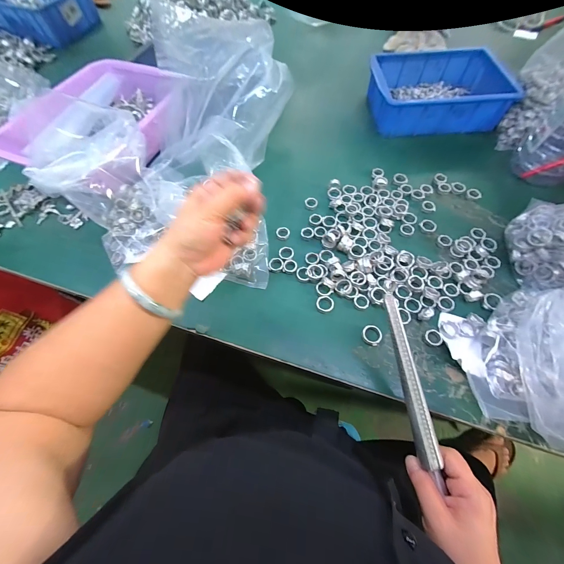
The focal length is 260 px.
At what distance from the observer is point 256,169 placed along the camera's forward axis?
0.466 m

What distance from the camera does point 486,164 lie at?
0.481 meters

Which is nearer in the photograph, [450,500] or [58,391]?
[58,391]

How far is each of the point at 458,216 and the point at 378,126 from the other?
0.798 ft

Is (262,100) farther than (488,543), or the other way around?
(262,100)

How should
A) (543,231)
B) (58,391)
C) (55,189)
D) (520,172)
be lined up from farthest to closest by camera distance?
(520,172), (543,231), (55,189), (58,391)

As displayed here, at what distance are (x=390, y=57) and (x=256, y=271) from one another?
537mm

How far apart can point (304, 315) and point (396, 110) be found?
0.414 meters

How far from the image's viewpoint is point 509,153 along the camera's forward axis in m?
0.478

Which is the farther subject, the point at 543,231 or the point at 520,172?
the point at 520,172

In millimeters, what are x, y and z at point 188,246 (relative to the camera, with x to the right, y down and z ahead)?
(-84, -32, 235)

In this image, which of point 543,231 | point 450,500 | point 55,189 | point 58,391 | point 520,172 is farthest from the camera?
point 520,172

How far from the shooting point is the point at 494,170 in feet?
1.546

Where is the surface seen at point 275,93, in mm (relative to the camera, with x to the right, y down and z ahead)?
(-9, -258, 358)

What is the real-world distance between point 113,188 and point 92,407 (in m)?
0.300

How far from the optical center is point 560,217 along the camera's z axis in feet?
1.128

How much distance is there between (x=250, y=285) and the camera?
14.73 inches

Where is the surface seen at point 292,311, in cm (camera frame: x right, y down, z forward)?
(1.4, 4.1, 36.0)

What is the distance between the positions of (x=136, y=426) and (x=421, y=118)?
1217mm

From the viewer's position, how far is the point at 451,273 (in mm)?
367

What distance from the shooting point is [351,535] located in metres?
0.177

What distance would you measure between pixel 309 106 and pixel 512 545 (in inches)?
55.84

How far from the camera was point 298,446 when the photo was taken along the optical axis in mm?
263
